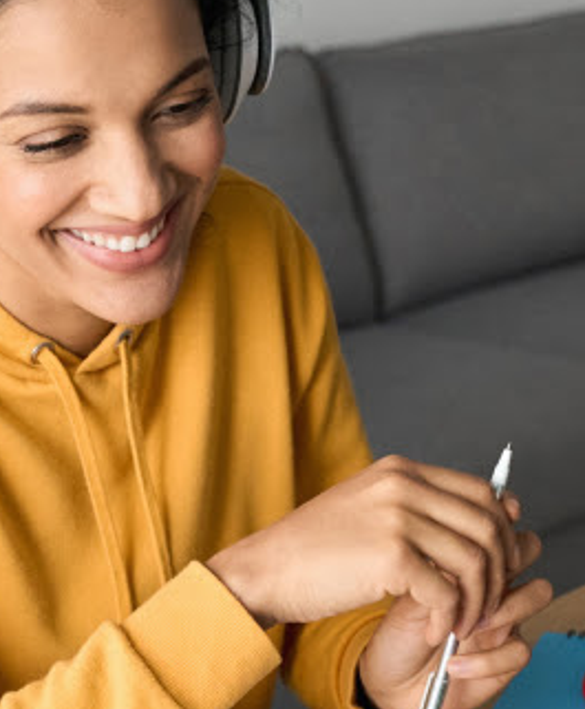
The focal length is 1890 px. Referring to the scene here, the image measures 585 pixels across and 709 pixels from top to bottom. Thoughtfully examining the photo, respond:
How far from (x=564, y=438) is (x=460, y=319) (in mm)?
509

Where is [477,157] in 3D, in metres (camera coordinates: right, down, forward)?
(0.33, -0.34, 3.32)

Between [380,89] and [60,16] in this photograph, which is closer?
[60,16]

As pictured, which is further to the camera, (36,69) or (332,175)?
(332,175)

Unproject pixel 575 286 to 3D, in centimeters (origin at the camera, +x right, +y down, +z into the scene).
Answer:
(50, -12, 334)

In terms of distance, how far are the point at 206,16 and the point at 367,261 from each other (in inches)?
76.8

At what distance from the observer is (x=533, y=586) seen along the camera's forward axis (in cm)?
112

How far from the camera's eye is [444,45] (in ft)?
11.3

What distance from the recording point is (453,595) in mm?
1030

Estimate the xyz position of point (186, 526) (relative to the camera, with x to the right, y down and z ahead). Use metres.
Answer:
(-0.07, 0.11, 1.26)

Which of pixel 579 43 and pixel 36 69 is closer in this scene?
pixel 36 69

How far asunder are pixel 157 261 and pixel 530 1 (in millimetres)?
2915

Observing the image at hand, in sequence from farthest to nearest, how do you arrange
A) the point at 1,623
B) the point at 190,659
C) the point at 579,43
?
the point at 579,43, the point at 1,623, the point at 190,659

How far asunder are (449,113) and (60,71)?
7.65 feet

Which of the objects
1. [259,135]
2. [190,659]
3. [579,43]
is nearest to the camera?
[190,659]

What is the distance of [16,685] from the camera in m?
1.18

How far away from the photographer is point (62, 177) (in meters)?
1.06

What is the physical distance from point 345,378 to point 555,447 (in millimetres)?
1288

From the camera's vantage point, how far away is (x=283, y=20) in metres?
3.42

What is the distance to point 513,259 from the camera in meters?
3.38

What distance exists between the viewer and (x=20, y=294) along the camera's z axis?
117 cm

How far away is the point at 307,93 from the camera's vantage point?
10.2 ft

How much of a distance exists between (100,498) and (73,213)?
20cm
